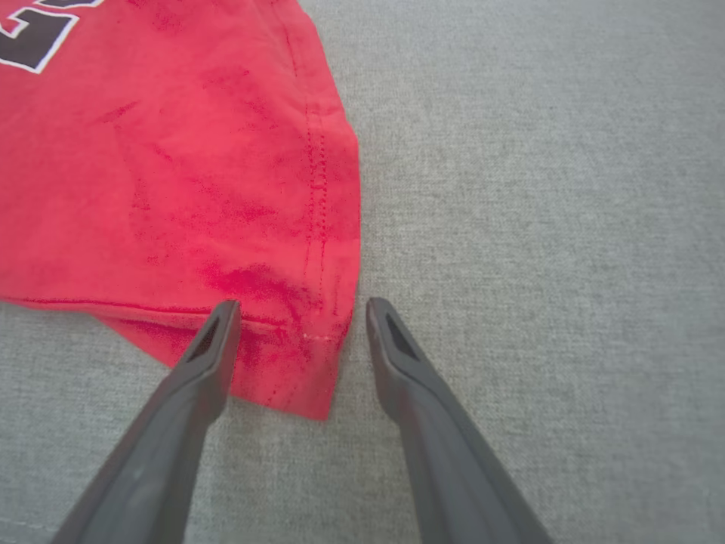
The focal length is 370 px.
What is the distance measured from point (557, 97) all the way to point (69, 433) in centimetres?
22.5

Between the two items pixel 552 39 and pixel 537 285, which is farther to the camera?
pixel 552 39

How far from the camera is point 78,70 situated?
0.167 metres

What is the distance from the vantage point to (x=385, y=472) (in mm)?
99

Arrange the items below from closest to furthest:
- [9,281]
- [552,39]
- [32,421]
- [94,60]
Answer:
1. [32,421]
2. [9,281]
3. [94,60]
4. [552,39]

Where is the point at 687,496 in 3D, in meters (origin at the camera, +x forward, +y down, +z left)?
(0.098, 0.059, -0.085)

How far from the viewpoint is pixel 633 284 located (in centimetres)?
12.4

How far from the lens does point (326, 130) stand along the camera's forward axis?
155 millimetres

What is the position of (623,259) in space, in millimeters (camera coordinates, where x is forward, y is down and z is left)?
(128, -4, -84)

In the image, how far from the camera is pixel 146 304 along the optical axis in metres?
0.124

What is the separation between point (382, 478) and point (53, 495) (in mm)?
98

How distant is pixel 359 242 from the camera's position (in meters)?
0.132

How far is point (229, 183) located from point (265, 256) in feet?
0.120

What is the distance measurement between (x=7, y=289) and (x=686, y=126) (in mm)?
276

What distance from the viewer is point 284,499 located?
95mm

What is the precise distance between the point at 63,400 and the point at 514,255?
155 millimetres

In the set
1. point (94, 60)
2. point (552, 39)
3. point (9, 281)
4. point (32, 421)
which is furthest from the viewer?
point (552, 39)

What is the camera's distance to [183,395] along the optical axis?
0.072m

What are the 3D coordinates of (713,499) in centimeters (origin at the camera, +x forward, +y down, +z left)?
(9.8, 5.9, -9.2)

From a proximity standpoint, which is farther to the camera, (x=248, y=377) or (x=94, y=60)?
(x=94, y=60)

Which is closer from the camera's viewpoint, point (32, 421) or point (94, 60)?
point (32, 421)

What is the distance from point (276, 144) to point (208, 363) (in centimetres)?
10.2

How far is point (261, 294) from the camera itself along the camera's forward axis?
0.125 meters
